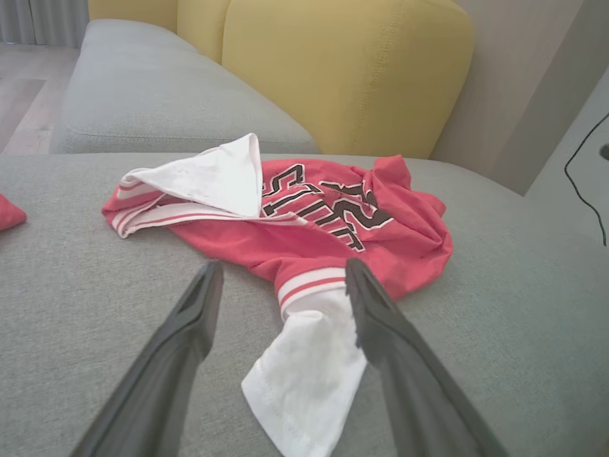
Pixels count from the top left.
depth of point column 200, row 222 ... 0.250 meters.
point column 66, row 274 distance from lens ... 0.202 meters.
measured depth of point column 205, row 68 ... 0.944 meters.
closer to camera (point column 106, row 124 vs point column 279, row 360) ... Point column 279, row 360.
point column 553, row 410 camera range ... 0.251 meters.
point column 73, row 53 depth from viewpoint ... 2.082 meters.
